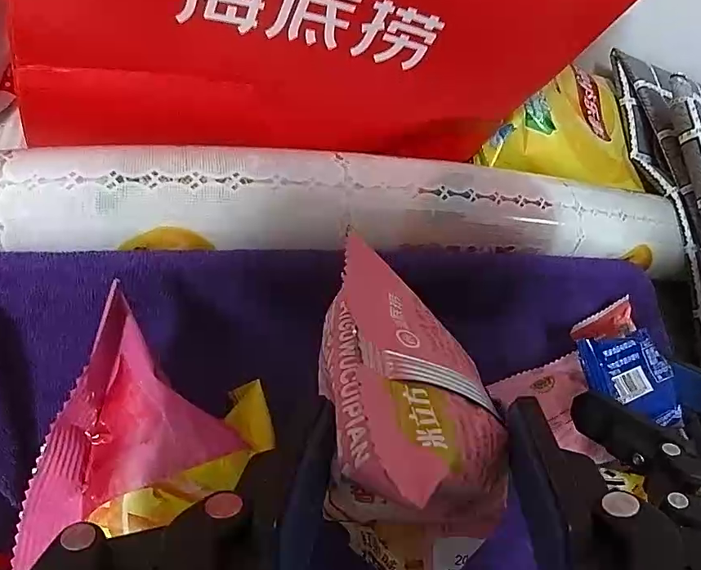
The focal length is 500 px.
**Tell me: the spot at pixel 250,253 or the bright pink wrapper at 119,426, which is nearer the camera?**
Measured from the camera, the closer of the spot at pixel 250,253 and the bright pink wrapper at 119,426 is the bright pink wrapper at 119,426.

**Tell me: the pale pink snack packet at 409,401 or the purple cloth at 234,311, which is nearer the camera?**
Measured from the camera, the closer of the pale pink snack packet at 409,401 and the purple cloth at 234,311 is the pale pink snack packet.

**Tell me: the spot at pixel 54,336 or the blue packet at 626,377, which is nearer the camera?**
Measured from the camera, the closer of the spot at pixel 54,336 and the blue packet at 626,377 is the spot at pixel 54,336.

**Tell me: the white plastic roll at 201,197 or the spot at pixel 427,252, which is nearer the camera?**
Measured from the camera, the closer of the white plastic roll at 201,197 and the spot at pixel 427,252 is the white plastic roll at 201,197.

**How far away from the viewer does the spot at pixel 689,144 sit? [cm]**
The camera is separated from the spot at pixel 689,144 by 24.7 cm.

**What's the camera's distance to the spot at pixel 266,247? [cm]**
From the viewpoint of this photo, the spot at pixel 266,247 is 17.2 cm away.

